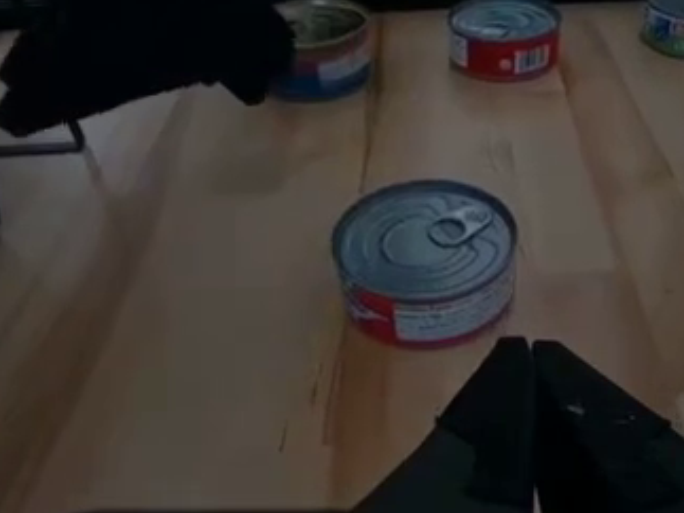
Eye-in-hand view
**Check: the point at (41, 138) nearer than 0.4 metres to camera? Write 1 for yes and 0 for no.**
0

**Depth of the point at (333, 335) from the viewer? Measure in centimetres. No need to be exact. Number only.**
32

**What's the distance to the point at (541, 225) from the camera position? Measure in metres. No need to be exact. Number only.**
0.36

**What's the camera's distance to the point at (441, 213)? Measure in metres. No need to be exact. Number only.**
0.32

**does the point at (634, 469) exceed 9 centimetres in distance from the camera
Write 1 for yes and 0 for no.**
0

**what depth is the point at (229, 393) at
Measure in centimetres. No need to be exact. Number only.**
30

